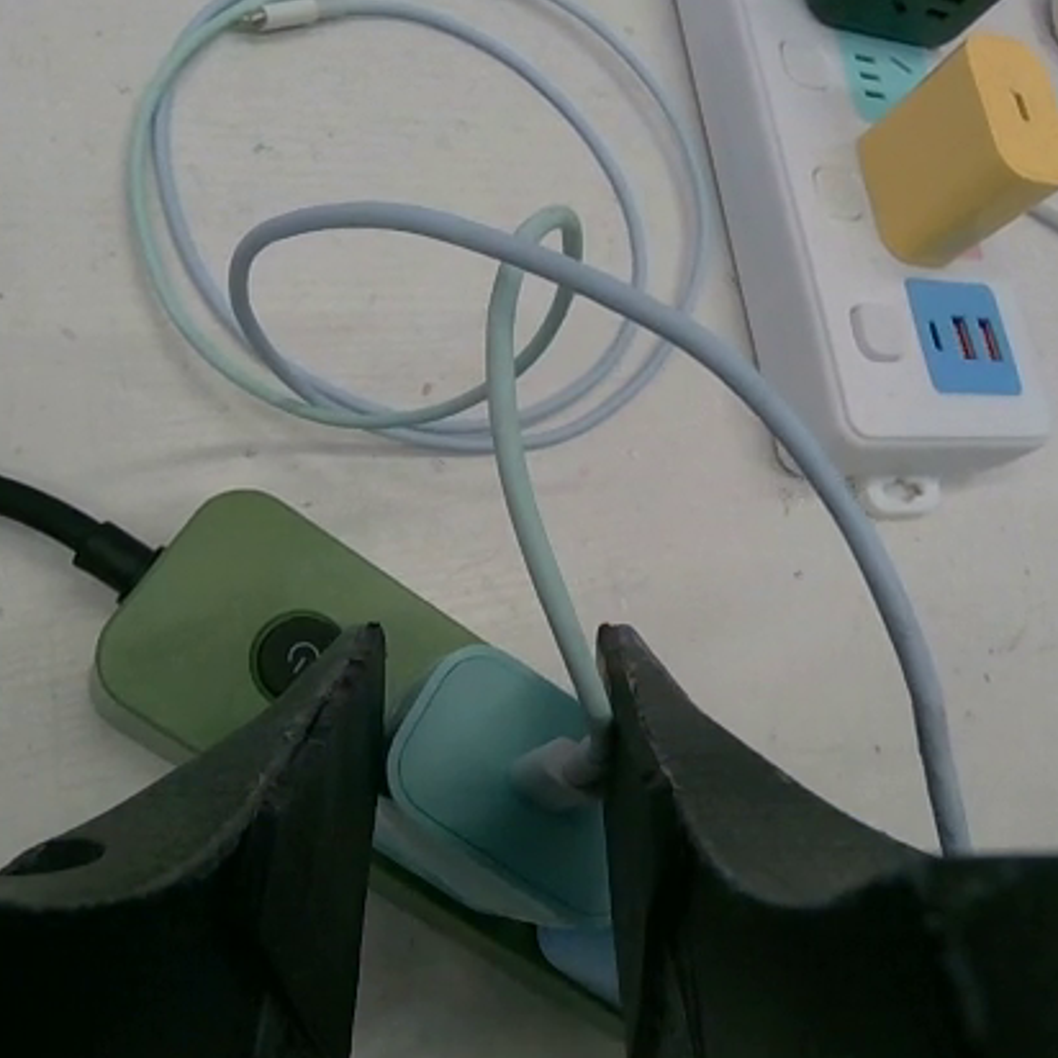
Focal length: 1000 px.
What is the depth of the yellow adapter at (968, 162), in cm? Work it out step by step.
Real size ≈ 4.3 cm
Opposite edges: (919, 82), (1006, 224)
Apparent size = √((1006 - 919)² + (224 - 82)²) = 167 px
Distance = focal length · real size / apparent size = 1000 · 4.3 / 167 = 25.7 cm
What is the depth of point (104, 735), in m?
0.18
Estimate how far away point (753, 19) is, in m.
0.28
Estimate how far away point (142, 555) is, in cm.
18.4
